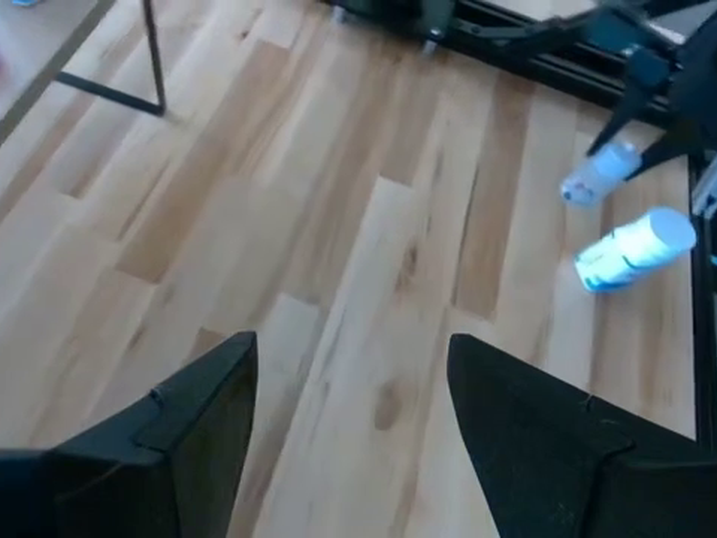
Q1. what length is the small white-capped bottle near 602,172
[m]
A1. 0.074 m.

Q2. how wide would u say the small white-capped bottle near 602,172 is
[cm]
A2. 3.5 cm.

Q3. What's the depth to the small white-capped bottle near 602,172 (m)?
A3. 0.413 m.

